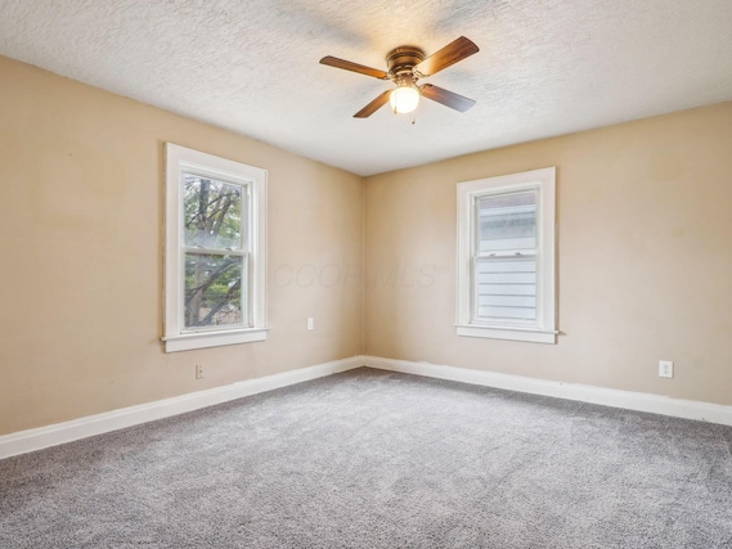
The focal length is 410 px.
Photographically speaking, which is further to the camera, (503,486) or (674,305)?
(674,305)

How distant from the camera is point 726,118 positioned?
10.5 ft

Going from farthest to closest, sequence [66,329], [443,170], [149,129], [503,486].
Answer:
[443,170]
[149,129]
[66,329]
[503,486]

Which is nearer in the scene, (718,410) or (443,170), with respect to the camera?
(718,410)

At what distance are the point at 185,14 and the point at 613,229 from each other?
360 cm

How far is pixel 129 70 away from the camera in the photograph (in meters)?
2.61

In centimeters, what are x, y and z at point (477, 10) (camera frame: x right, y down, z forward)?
(57, -135, 209)

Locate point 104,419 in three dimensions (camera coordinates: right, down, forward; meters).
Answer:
(-1.86, 1.03, 2.82)

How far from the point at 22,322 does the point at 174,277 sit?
1.02 m

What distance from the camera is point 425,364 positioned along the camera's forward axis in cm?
471

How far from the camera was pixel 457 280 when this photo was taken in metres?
4.49

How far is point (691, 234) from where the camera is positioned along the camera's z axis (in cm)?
330

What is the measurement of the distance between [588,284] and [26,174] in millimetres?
4413

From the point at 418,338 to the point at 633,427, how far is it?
222 centimetres

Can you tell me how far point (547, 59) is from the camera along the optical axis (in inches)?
100

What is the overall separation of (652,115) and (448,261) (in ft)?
7.19

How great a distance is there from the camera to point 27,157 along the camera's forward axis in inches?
99.3

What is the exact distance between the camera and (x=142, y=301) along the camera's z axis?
308 centimetres

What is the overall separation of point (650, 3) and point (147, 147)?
3.32 meters

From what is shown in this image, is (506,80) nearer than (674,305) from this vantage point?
Yes

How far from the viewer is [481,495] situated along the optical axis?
2062 millimetres

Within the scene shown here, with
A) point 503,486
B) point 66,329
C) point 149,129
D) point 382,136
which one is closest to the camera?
point 503,486

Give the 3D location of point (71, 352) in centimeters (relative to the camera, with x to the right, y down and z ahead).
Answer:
(-200, 53, 270)
